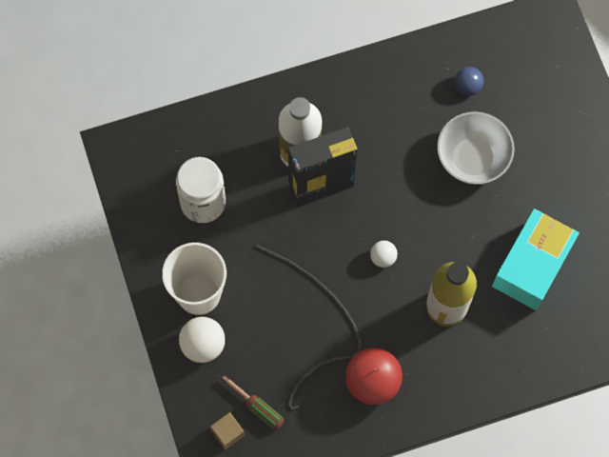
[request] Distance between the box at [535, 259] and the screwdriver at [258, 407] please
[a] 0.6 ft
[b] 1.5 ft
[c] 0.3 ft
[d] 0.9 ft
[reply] [b] 1.5 ft
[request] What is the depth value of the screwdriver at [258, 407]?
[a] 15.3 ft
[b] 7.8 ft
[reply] [b] 7.8 ft
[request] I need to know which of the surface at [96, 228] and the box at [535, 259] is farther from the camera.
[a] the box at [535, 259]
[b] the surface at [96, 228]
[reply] [b] the surface at [96, 228]
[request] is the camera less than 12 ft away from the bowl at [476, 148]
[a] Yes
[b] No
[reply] [a] Yes
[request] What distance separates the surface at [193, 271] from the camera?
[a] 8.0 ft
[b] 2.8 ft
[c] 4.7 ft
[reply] [a] 8.0 ft
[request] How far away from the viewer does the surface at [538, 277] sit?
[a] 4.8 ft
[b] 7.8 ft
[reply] [b] 7.8 ft
